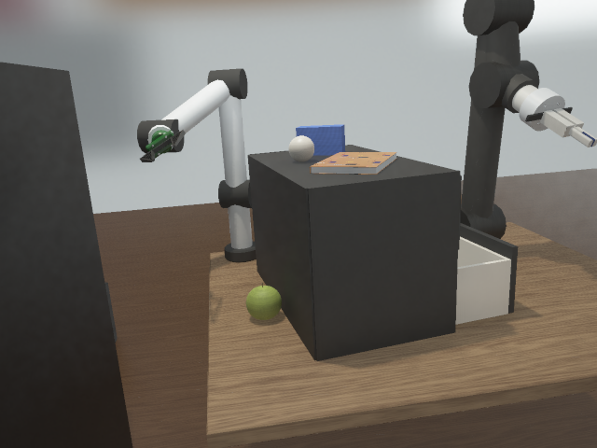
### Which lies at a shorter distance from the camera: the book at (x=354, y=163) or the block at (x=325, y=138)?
the book

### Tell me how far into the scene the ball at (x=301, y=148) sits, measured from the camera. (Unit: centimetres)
107.4 centimetres

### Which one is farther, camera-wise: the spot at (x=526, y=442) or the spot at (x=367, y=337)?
the spot at (x=526, y=442)

